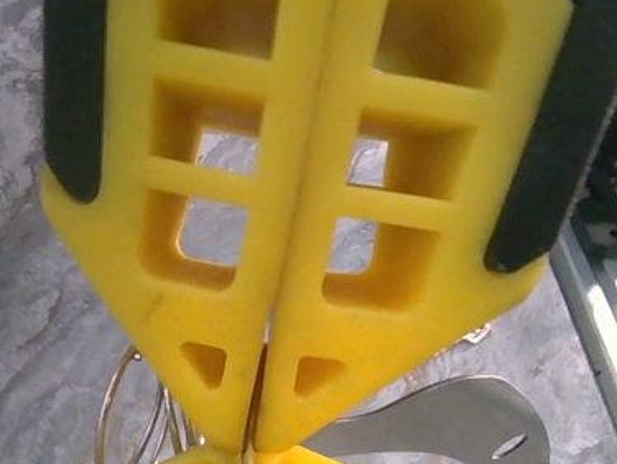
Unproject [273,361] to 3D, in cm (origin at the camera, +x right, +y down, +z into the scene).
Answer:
(-0.4, 1.4, 7.0)

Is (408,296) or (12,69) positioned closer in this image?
(408,296)

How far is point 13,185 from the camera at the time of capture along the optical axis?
0.400 meters

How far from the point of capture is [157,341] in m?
0.069

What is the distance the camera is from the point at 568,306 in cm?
35.7

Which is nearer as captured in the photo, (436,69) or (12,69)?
(436,69)

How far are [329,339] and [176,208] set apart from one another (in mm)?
23

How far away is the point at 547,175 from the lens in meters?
0.062

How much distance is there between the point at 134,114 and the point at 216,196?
0.036 feet

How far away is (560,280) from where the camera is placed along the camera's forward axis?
1.210ft

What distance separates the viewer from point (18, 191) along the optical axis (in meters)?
0.397

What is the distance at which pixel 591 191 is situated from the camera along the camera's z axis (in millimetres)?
404

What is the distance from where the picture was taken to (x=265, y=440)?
74 mm

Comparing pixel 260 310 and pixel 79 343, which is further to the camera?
pixel 79 343

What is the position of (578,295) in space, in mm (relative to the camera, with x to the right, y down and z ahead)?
(142, 34, 361)

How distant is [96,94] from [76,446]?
0.867ft
